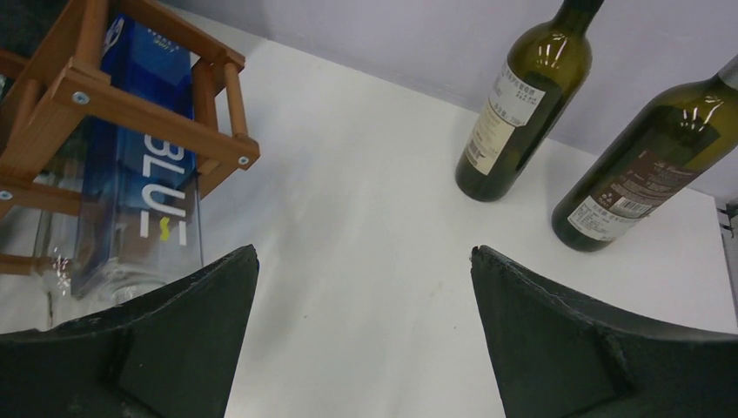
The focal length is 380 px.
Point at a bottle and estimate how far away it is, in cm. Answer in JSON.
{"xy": [544, 73], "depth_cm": 33.3}
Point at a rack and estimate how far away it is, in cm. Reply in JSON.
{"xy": [63, 91], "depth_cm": 20.5}
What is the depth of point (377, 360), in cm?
36.3
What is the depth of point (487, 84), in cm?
56.1
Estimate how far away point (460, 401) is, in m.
0.350
